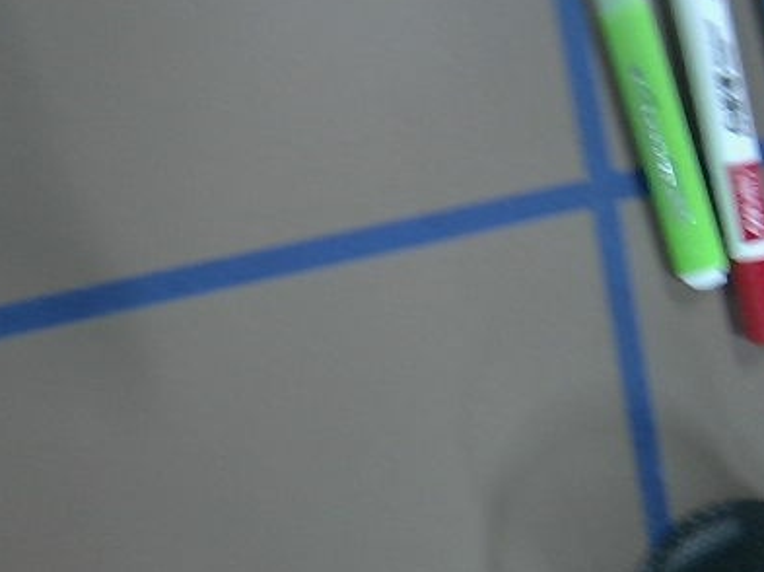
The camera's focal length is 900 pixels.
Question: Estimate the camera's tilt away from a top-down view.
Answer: 10°

